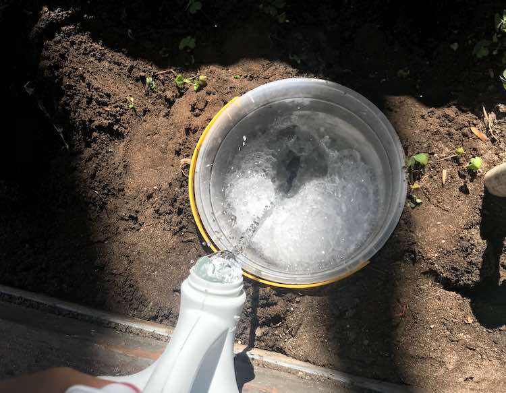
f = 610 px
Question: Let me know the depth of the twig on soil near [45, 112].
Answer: roughly 0.836 metres

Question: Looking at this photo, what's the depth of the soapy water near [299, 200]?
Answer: roughly 0.833 metres

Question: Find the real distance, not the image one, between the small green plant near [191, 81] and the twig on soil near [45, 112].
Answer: roughly 0.210 metres

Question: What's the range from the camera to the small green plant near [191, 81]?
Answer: roughly 0.813 metres

